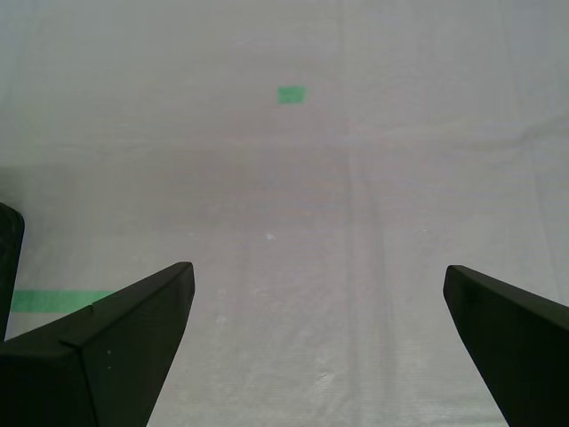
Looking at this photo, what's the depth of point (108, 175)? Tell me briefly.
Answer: Point (108, 175) appears at a camera distance of 33.2 centimetres.
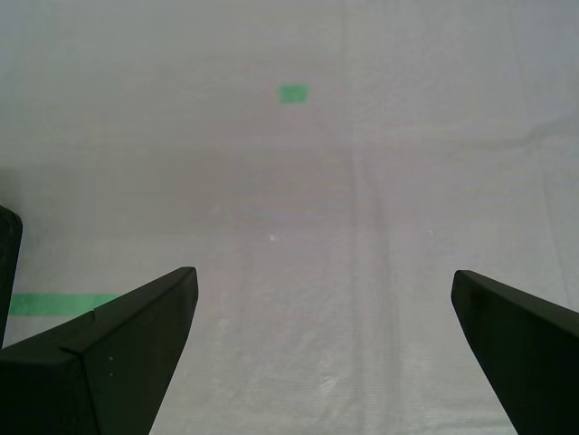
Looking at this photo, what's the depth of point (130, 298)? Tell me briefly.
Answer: Point (130, 298) appears at a camera distance of 8.0 centimetres.
